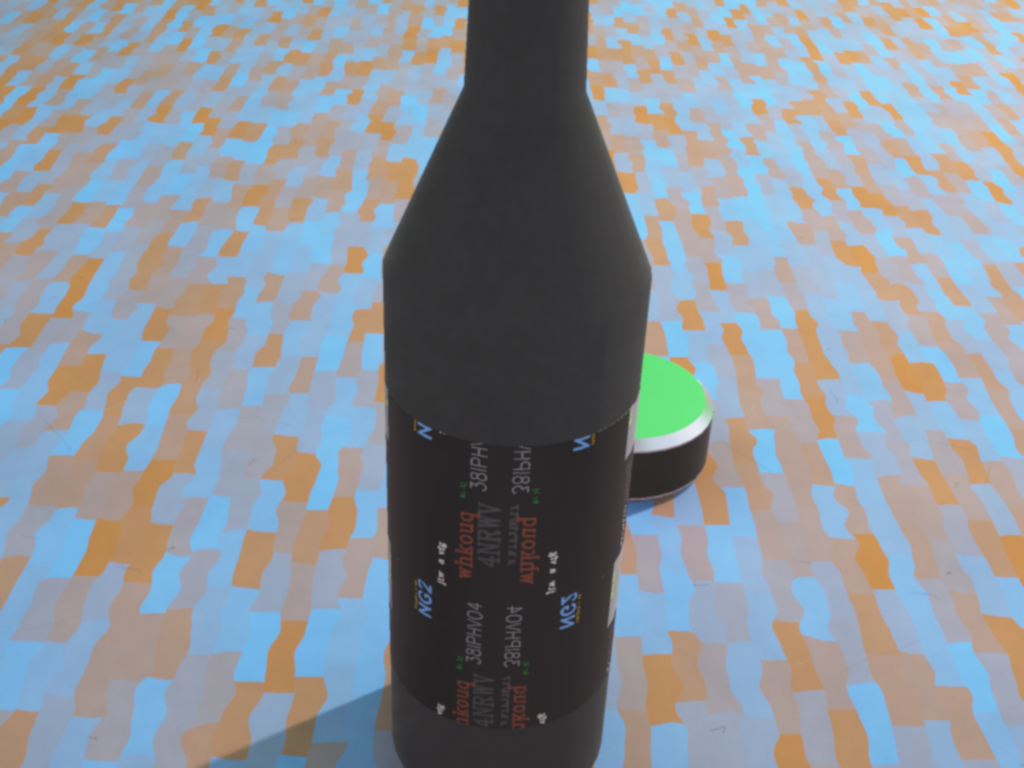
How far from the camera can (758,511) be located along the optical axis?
562 millimetres

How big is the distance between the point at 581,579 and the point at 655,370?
23.7 cm

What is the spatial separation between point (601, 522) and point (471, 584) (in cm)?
4.2

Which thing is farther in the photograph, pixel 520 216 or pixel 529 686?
pixel 529 686

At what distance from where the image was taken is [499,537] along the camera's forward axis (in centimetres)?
35.5

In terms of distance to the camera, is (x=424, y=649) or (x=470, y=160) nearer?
(x=470, y=160)

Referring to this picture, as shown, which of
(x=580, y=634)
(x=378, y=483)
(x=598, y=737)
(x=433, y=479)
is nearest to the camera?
(x=433, y=479)

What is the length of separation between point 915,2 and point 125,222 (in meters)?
0.910

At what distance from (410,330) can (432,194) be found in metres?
0.037

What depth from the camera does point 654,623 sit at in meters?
0.498

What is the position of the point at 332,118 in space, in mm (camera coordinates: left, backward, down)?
(139, -964, -206)

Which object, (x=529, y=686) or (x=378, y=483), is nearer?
(x=529, y=686)

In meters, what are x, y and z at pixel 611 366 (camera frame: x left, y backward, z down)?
(-0.027, -0.336, -0.005)

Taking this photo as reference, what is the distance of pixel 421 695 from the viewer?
0.402 metres

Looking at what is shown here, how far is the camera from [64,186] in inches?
32.96

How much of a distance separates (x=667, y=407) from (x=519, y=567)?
0.223 metres

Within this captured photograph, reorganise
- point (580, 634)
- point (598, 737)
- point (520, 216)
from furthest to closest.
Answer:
1. point (598, 737)
2. point (580, 634)
3. point (520, 216)

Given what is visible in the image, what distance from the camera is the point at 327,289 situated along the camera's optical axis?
0.727 metres

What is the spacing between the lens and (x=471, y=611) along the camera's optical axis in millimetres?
371

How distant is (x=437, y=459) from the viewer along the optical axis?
347mm

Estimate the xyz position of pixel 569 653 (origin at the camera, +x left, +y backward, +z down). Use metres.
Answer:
(-0.018, -0.387, 0.084)

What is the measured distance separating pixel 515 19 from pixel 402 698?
0.747ft

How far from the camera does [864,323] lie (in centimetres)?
71.6
